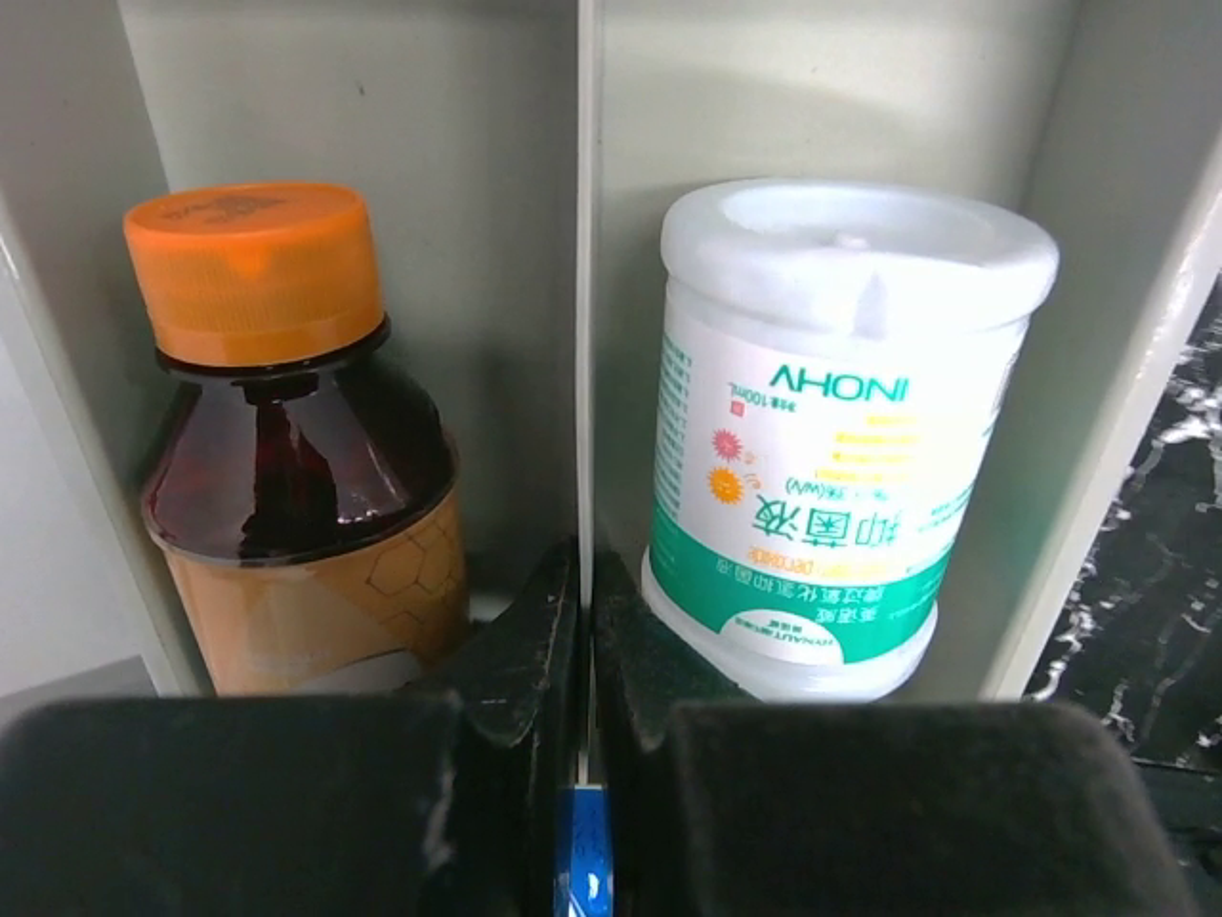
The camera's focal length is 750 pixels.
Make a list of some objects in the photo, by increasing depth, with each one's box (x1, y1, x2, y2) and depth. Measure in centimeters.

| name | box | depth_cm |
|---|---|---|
| white plastic bottle | [642, 180, 1058, 701] | 10.4 |
| brown bottle | [124, 183, 466, 693] | 11.4 |
| white divided box | [0, 0, 1222, 699] | 14.5 |

